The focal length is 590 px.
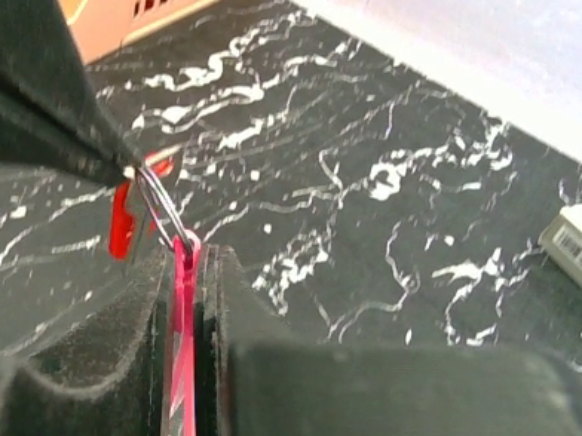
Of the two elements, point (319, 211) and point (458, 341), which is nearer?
point (458, 341)

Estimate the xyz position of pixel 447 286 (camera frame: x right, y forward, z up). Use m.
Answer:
(0.095, 0.373, -0.042)

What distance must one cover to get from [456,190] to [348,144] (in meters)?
0.086

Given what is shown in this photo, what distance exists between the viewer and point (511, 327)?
36.4 cm

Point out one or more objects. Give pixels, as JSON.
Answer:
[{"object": "keyring", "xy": [168, 208]}]

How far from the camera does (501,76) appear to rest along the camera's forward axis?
1.844 feet

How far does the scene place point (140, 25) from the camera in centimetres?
47.5

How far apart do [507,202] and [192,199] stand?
9.45 inches

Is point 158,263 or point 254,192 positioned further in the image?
point 254,192

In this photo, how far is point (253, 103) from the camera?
45.7 centimetres

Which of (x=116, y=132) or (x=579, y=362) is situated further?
(x=579, y=362)

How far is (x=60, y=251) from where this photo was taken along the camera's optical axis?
30.5 centimetres

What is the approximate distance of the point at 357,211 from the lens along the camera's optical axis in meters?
0.399

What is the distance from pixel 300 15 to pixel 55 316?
1.398ft

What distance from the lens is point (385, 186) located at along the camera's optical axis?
428mm

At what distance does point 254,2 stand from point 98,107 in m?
0.493

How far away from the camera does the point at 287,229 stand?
36.8cm

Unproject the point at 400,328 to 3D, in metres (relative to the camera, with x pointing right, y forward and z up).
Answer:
(0.060, 0.337, -0.061)
